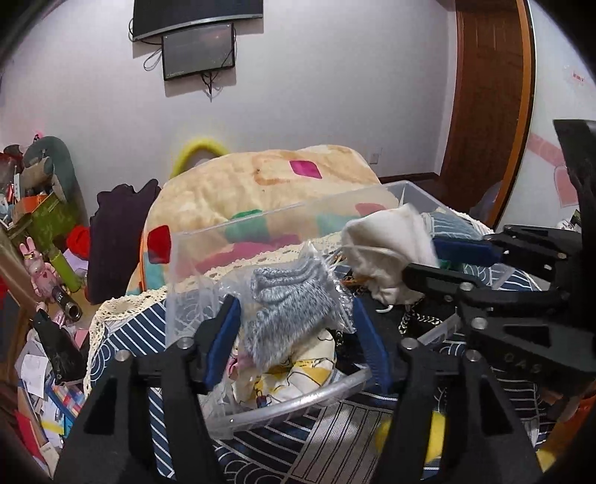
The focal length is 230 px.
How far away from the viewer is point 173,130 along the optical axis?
1.073m

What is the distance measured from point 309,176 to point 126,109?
117.5 cm

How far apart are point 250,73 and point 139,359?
140.3 centimetres

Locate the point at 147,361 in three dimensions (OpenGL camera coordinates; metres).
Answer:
(-0.058, -0.046, -0.065)

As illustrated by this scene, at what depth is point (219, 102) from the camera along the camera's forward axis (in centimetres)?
108.1

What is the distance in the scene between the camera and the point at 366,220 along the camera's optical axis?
0.489ft

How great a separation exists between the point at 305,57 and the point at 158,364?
1518 mm

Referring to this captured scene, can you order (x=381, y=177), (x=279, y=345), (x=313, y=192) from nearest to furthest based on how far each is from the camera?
(x=279, y=345) → (x=313, y=192) → (x=381, y=177)

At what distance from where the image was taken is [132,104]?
85.9 centimetres

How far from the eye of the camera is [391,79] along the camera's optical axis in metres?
1.284

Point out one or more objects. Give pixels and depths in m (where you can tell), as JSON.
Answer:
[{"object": "yellow printed cloth", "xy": [298, 365], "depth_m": 0.112}, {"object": "bagged grey knit", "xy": [287, 309], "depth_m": 0.120}, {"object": "metal chain", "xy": [403, 325]}]

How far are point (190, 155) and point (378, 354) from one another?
55.21 inches

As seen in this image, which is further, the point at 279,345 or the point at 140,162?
the point at 140,162

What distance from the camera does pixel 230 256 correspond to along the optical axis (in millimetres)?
210

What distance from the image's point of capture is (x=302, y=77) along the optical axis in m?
1.136

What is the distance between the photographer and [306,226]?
22.3 cm

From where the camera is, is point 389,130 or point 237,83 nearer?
point 237,83

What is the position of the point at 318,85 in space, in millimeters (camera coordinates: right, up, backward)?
(125, 975, -1199)
